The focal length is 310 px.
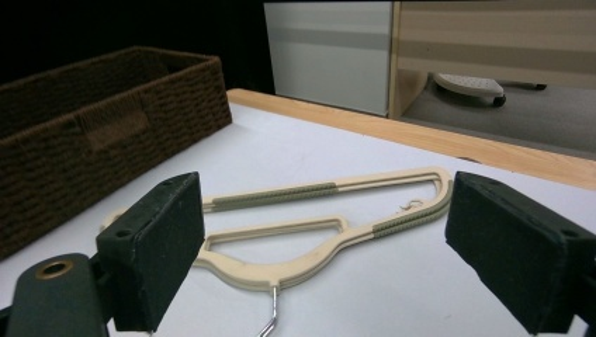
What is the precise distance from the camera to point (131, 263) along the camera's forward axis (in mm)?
62

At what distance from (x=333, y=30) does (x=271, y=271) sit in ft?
4.77

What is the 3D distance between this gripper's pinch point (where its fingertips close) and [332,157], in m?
0.33

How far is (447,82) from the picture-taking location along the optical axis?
5.693 ft

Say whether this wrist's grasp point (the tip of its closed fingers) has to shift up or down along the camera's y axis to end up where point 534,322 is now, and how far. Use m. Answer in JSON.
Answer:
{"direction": "down", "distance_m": 0.028}

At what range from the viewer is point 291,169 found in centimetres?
42.4

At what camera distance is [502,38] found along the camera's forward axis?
115.8 cm

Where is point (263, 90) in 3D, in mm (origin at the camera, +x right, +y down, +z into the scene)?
(-189, -432, 1700)

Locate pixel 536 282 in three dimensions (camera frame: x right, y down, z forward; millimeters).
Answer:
(52, 25, 66)

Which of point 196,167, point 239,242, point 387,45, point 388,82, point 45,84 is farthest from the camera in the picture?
point 388,82

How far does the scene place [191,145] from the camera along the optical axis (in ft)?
1.66

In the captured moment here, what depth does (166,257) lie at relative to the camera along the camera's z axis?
74mm

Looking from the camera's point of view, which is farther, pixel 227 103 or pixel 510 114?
pixel 510 114

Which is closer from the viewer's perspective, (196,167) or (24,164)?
(24,164)

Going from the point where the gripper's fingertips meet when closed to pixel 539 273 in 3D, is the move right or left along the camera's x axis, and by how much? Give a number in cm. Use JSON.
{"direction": "right", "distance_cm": 4.4}

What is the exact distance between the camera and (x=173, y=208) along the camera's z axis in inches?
3.07

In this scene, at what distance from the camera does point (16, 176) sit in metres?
0.33

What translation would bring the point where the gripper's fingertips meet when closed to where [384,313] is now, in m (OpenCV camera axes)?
(0.063, 0.113, 0.138)

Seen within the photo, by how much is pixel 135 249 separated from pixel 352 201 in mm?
314

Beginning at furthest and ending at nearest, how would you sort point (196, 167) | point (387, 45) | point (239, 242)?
point (387, 45), point (196, 167), point (239, 242)

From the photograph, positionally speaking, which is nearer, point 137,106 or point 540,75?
point 137,106

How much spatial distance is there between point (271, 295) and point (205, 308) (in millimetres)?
60

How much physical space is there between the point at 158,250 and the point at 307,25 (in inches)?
66.12

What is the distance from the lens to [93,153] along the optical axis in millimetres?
386

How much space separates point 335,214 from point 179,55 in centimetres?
41.6

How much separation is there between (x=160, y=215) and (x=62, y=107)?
64.0cm

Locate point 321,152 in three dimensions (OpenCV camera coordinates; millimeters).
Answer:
(35, -23, 449)
